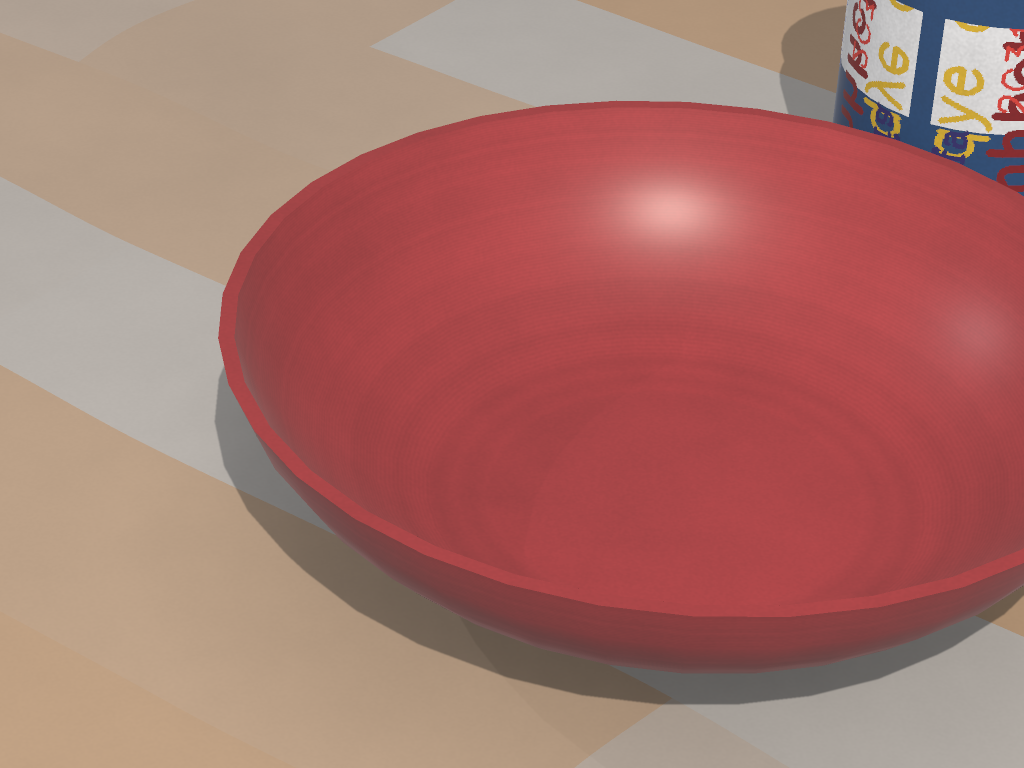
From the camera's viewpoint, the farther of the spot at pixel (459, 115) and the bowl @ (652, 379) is the spot at pixel (459, 115).
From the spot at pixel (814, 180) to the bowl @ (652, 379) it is 57 mm.
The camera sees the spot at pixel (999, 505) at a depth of 501 mm.
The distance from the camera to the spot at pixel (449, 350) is 543 mm.
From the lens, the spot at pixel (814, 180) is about 562 mm away.
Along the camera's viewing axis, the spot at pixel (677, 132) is 566 mm out.
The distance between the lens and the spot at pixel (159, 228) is 602 mm.
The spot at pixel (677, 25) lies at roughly 700 mm from the camera.
